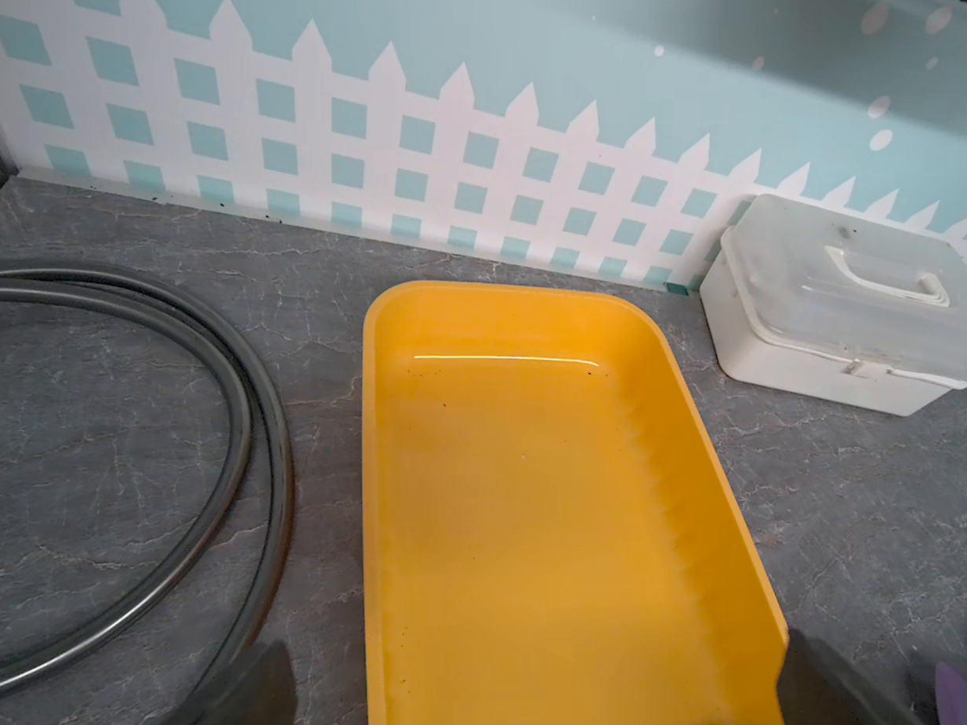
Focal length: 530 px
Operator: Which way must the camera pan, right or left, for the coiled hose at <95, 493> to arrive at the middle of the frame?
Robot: Left
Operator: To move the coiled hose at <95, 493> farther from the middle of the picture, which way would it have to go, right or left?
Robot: Left
